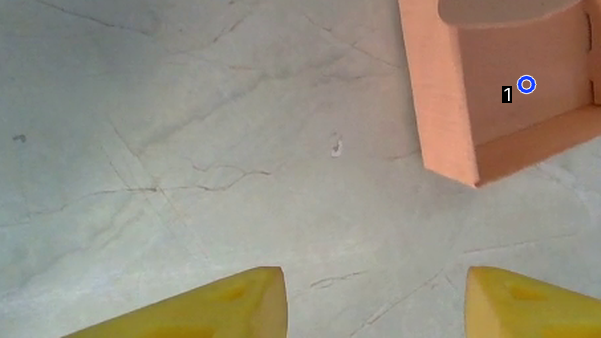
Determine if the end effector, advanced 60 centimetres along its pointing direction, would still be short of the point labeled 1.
nope

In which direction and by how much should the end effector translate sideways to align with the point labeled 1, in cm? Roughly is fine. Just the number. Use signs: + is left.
-10

